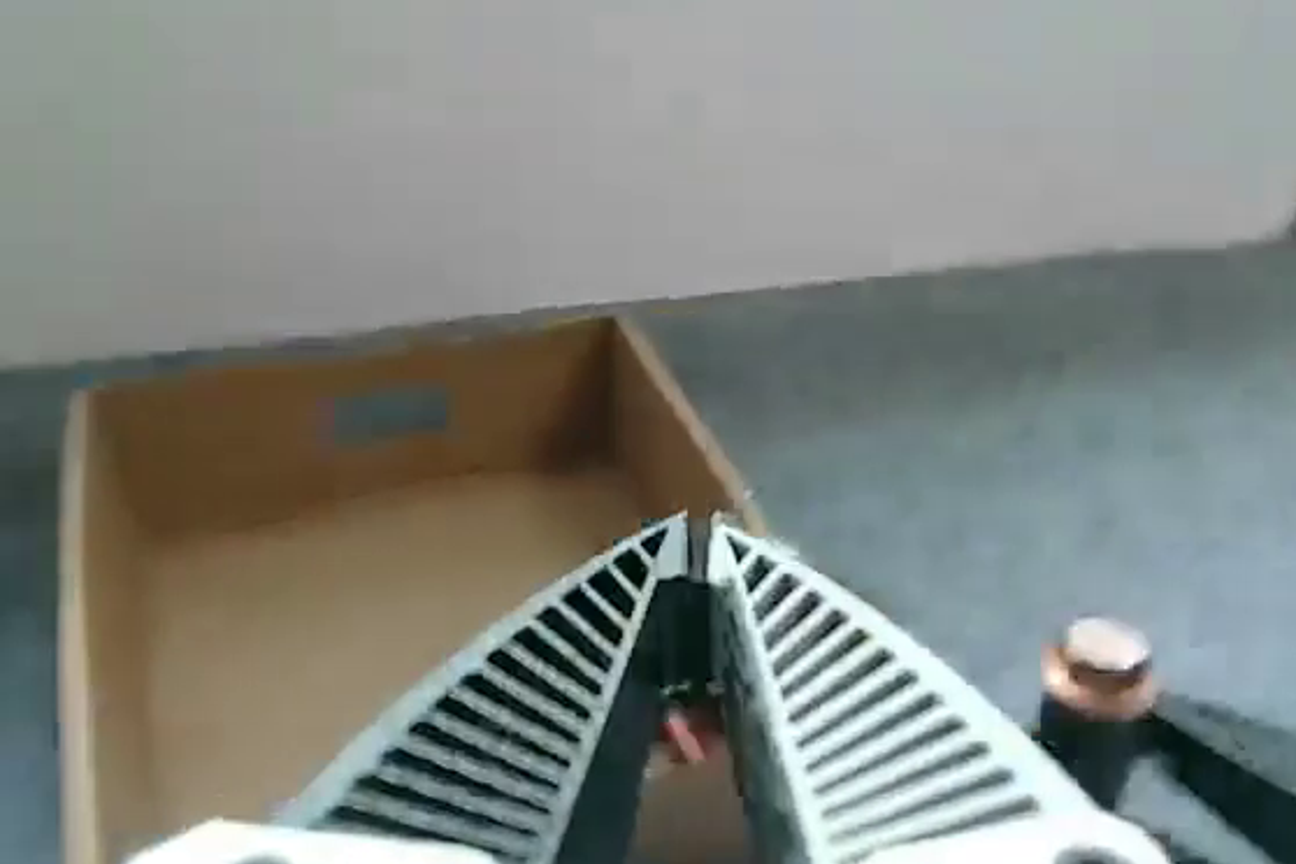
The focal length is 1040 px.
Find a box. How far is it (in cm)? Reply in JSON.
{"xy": [349, 598], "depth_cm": 35.8}
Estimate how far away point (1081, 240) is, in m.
0.60
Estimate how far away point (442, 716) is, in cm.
9.2
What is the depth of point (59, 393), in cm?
43.1
